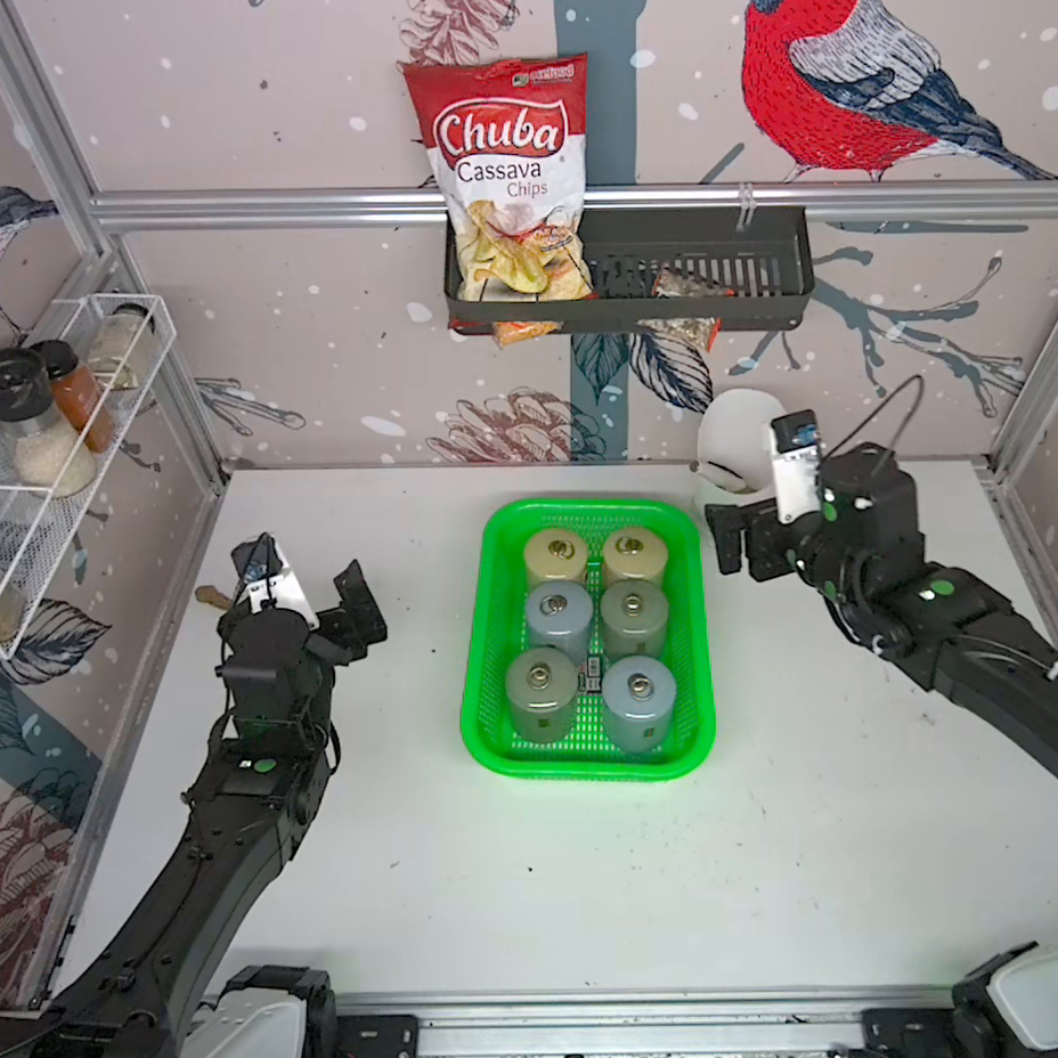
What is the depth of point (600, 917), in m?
0.828
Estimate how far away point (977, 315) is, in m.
1.112
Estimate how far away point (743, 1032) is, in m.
0.768
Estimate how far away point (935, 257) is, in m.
1.048
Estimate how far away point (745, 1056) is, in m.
0.755
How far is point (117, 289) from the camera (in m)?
0.992
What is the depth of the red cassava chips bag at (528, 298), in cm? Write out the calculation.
Physical size ≈ 14.1 cm
Edge pixels: (462, 300), (593, 295)
Apparent size = √((593 − 462)² + (300 − 295)²) = 131 px
Focal length ≈ 830 px
Distance = focal length × physical size / apparent size = 830 × 14.1 / 131 = 89.3 cm
